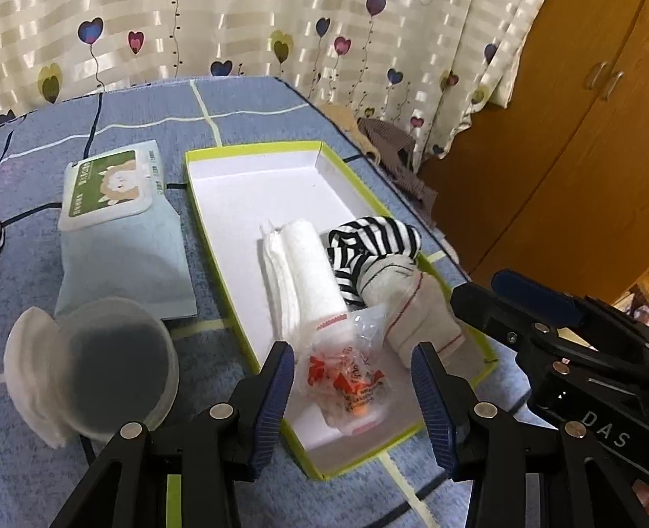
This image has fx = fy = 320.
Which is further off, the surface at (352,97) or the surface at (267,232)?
The surface at (352,97).

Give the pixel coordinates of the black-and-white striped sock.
(373,244)

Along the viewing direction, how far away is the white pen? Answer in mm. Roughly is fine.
White pen not found.

